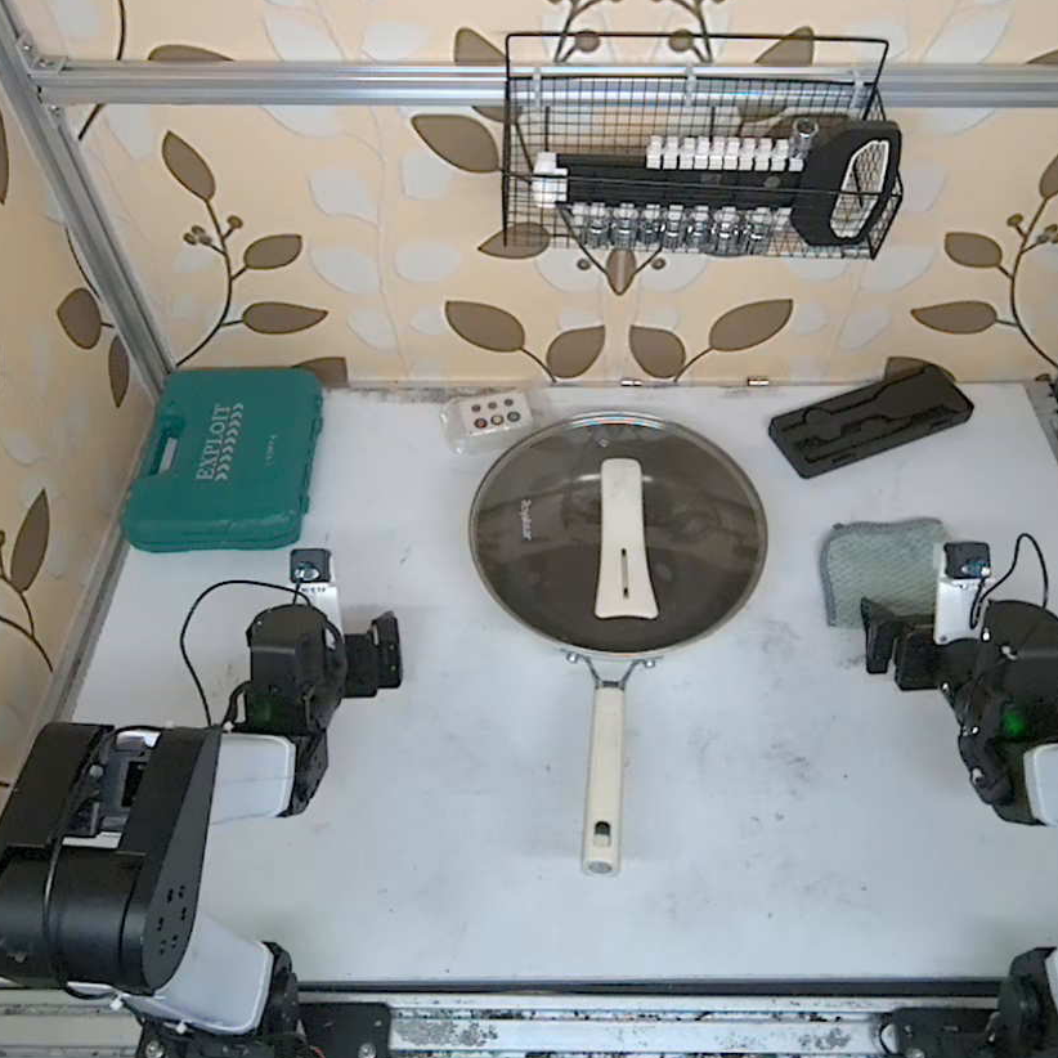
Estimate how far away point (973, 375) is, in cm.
125.4
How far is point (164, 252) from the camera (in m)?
1.115
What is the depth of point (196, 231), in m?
1.087
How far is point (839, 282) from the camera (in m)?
1.140
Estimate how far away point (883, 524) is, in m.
1.066
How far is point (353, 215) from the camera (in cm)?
107.0
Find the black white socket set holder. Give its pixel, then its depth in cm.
(678, 196), 86.9 cm
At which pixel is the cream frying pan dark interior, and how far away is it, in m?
(610, 649), 0.880 m
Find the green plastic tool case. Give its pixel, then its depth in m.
(236, 453), 1.092 m
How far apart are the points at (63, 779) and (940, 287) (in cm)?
104.0
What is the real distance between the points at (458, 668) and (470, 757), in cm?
10.3
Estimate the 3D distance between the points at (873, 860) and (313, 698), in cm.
51.8
